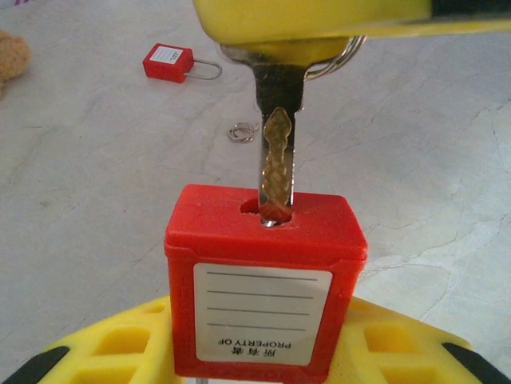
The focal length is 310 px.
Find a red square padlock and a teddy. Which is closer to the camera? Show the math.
Red square padlock: pixel (261, 294), depth ≈ 6.4 cm
Teddy: pixel (14, 52), depth ≈ 33.2 cm
Compare the depths: 6.4 < 33.2
Answer: red square padlock
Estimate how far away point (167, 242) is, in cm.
6.0
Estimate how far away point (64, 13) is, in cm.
43.3
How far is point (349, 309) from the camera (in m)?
0.08
